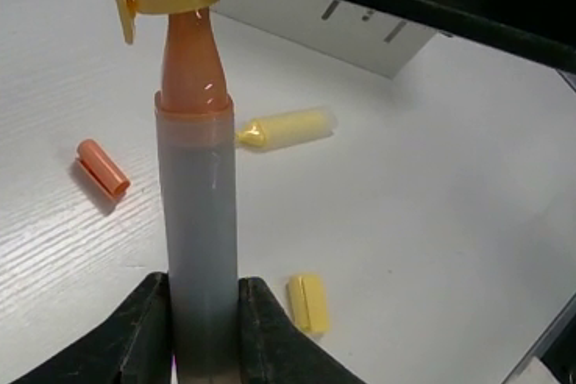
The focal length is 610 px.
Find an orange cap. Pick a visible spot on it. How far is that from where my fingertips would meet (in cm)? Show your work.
Where the fingertips would meet: pixel (206, 287), depth ≈ 14.9 cm
Orange cap: pixel (92, 158), depth ≈ 40.0 cm
Ahead = object depth − fingertip depth = 40.0 − 14.9 = 25.1 cm
Right of the fingertips ≈ -8.5 cm
Down from the fingertips ≈ -5.7 cm
Straight-line distance = √(ahead² + right² + down²) = √(25.1² + (-8.5)² + (-5.7)²) = 27.1 cm
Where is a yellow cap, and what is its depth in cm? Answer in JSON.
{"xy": [308, 297], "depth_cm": 42.5}
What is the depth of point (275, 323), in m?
0.108
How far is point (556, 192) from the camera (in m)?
0.605
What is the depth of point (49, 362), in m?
0.089
